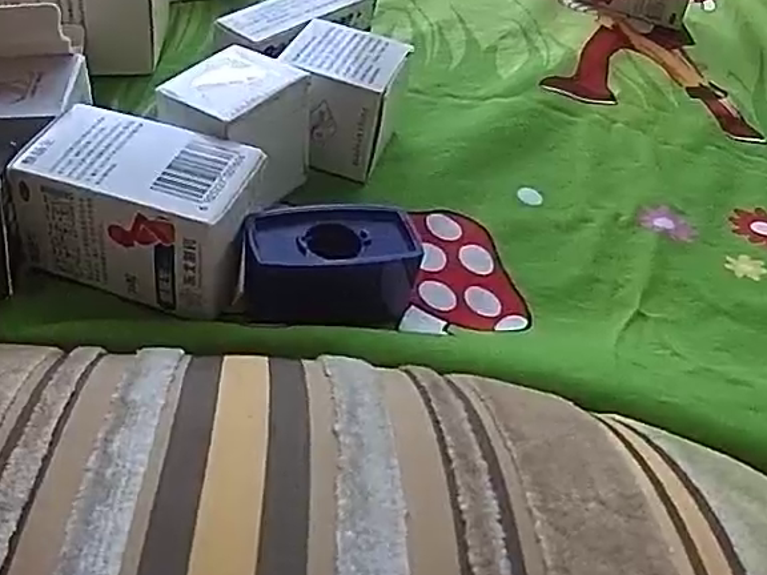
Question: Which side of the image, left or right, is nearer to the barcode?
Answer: left

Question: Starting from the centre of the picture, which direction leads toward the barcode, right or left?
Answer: left

